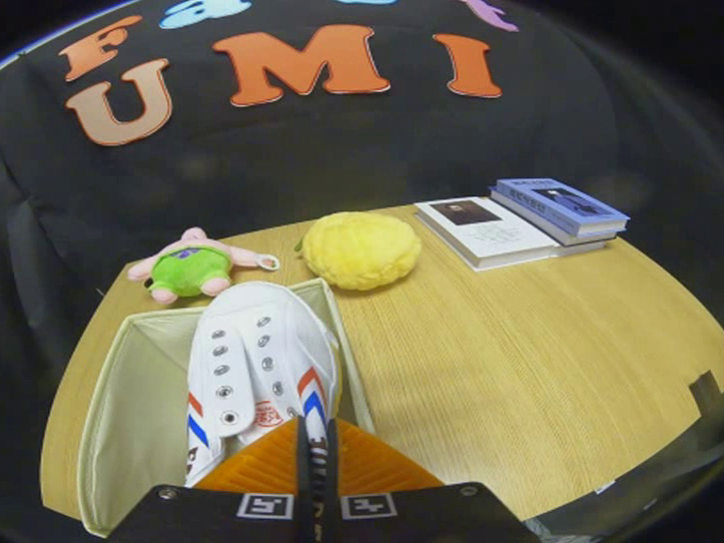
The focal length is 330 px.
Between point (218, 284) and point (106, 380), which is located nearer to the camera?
point (106, 380)

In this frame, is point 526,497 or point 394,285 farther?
point 394,285

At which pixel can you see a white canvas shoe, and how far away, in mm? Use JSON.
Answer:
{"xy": [255, 367], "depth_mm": 146}

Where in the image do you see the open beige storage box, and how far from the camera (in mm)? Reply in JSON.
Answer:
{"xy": [125, 407], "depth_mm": 190}

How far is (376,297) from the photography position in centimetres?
45.6

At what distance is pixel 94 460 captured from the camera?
5.15 inches

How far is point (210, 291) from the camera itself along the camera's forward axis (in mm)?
447

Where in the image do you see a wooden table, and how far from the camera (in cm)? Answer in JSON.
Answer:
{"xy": [521, 367], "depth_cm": 32.4}

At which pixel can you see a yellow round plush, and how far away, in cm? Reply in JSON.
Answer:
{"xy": [360, 249], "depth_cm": 41.5}

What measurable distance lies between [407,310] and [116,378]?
346 millimetres

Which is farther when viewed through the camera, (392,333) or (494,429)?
(392,333)

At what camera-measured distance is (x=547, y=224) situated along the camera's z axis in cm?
52.1

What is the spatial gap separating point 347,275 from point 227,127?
531 mm

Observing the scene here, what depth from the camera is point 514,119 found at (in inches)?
29.79

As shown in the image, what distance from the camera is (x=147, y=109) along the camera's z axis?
55.3 centimetres

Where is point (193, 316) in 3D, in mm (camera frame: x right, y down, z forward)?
(-142, 41, 249)

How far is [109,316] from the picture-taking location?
0.488 metres

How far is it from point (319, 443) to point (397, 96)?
2.635 ft

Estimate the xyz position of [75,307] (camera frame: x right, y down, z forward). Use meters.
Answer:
(-0.871, 0.094, 0.720)

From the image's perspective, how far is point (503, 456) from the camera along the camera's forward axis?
0.785 ft

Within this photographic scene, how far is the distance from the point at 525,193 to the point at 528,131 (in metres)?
0.412
